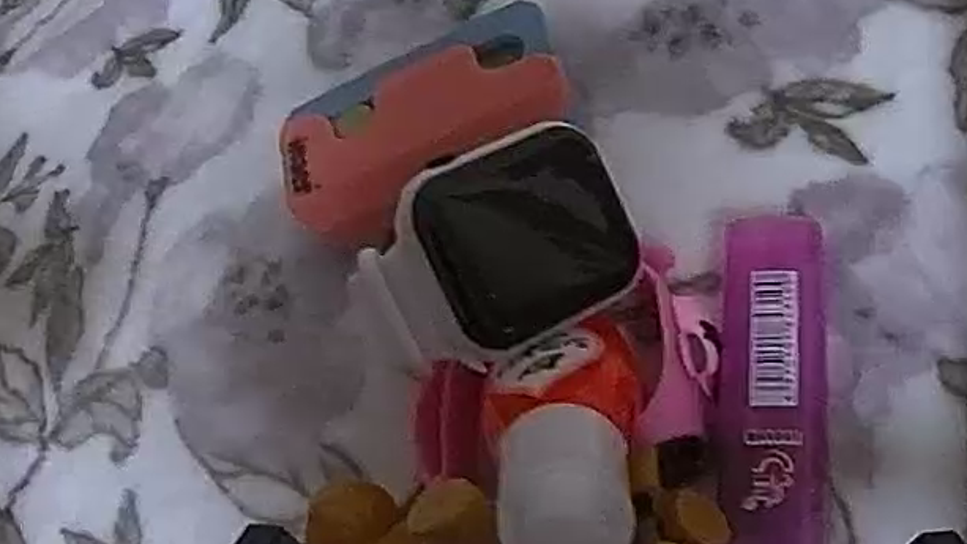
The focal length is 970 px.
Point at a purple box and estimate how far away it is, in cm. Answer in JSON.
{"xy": [772, 429], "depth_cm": 16.9}
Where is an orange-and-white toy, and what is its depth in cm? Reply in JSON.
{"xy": [560, 461], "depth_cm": 13.2}
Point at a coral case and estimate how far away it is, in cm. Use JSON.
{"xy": [399, 115], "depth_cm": 21.3}
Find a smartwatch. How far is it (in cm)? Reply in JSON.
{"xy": [519, 254], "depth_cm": 15.7}
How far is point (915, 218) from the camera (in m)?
0.188
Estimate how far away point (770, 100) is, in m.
0.209
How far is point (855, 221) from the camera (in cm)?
19.1
